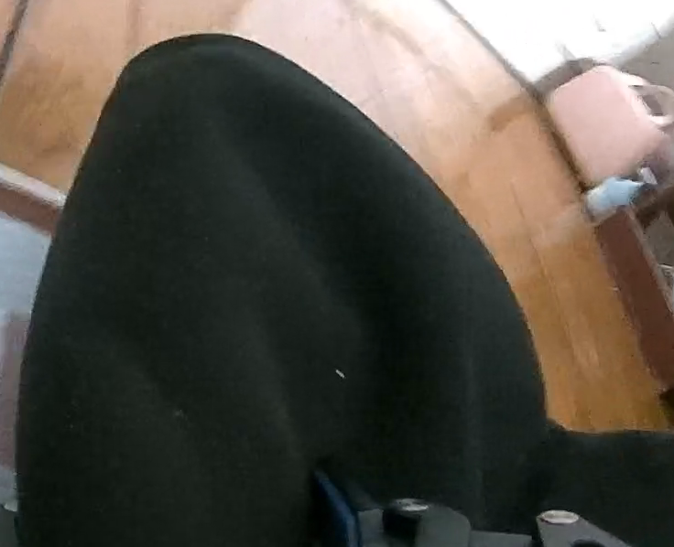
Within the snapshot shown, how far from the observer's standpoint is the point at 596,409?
2.195ft

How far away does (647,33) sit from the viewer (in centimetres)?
148.5

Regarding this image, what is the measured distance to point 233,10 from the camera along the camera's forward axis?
47.4 centimetres

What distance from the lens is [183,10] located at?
41.1 centimetres

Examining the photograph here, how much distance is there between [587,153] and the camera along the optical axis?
1436 millimetres

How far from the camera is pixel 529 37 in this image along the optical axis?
148.8cm

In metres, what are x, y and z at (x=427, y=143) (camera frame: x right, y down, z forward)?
(0.089, -0.126, 0.655)

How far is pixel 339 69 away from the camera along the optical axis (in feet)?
1.899

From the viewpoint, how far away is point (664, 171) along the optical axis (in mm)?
1290

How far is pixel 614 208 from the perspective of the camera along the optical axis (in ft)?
4.221
